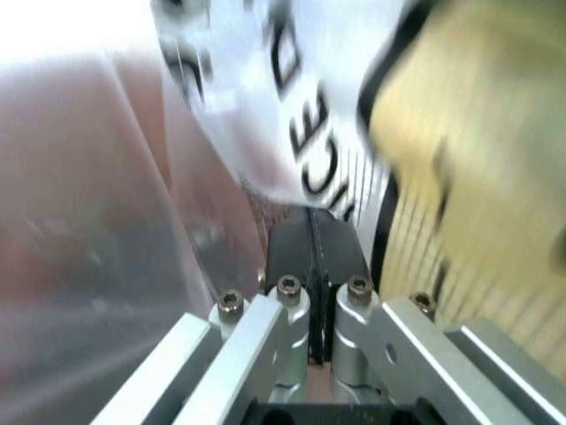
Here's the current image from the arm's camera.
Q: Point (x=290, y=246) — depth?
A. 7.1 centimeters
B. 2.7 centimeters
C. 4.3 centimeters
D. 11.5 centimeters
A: D
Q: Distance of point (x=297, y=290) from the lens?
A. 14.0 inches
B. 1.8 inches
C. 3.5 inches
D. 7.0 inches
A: C
